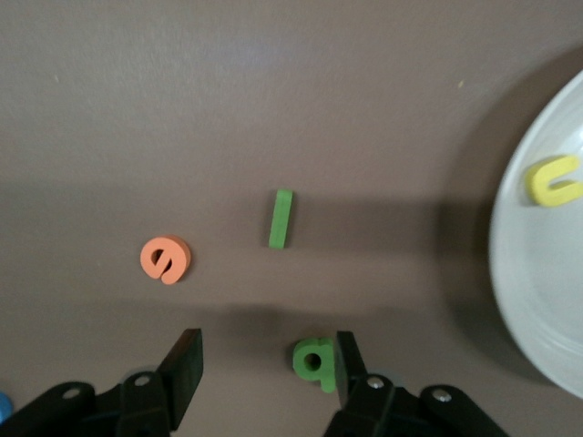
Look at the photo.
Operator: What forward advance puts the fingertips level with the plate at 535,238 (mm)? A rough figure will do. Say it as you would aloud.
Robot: twenty-five millimetres
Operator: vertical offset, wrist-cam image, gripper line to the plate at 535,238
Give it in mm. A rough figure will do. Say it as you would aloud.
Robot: up: forty-seven millimetres
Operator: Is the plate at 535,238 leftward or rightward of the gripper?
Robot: right
